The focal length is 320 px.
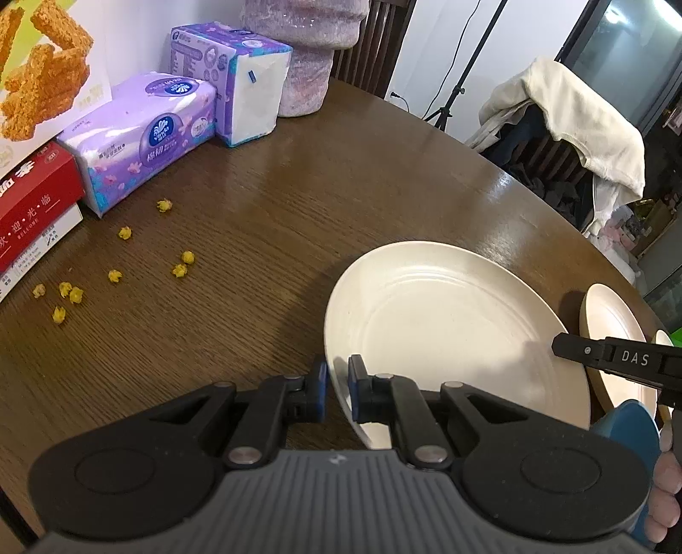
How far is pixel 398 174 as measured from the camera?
1.081 feet

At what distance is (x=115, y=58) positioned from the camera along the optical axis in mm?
192

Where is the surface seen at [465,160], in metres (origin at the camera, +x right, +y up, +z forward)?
(0.183, 0.180, 0.411)

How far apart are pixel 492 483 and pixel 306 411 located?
0.210 feet

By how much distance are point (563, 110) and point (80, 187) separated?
1.256 metres

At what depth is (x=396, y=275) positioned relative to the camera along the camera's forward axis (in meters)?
0.225

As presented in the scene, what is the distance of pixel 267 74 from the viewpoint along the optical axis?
0.236m

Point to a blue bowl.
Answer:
(627, 426)

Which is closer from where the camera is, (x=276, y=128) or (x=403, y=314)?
(x=403, y=314)

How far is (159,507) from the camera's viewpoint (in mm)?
38

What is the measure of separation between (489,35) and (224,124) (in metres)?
1.413

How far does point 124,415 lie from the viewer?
136 millimetres

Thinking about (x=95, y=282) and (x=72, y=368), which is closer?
(x=72, y=368)

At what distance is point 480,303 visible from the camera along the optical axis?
23.6 cm

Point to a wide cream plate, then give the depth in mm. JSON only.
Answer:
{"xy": [456, 337], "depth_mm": 214}

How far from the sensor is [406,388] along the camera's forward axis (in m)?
0.095

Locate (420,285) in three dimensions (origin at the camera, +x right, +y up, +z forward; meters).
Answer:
(0.060, 0.000, 0.231)

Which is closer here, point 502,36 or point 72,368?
point 72,368

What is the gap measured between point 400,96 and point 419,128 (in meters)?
1.101

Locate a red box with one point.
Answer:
[34,196]
